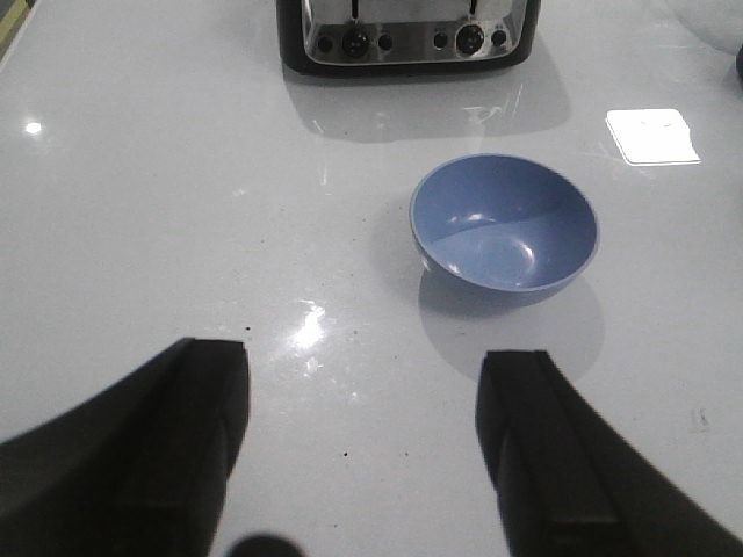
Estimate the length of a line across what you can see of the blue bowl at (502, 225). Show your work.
Real size ~ 13.3 cm
Opposite edges: (413, 194), (592, 255)
Apparent size = sqrt((592 - 413)**2 + (255 - 194)**2) = 189 px
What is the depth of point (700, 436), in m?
0.37
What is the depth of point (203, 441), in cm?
8.6
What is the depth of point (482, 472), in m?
0.35
